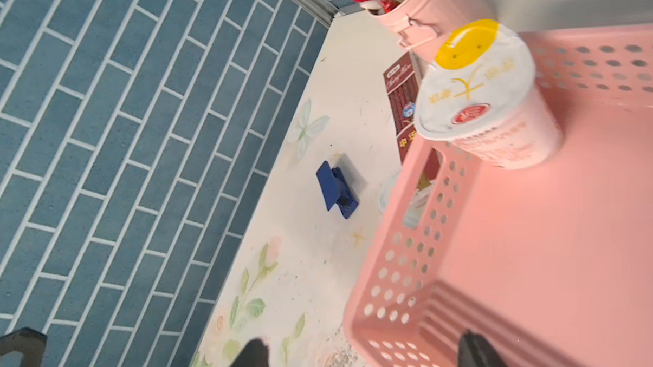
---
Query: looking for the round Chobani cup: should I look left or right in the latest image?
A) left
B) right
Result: B) right
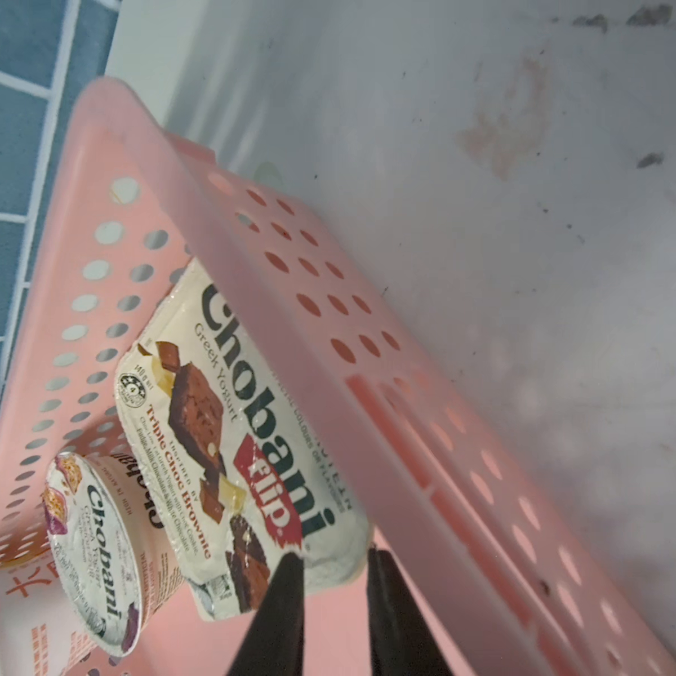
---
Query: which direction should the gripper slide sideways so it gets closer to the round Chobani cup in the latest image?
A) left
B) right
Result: A) left
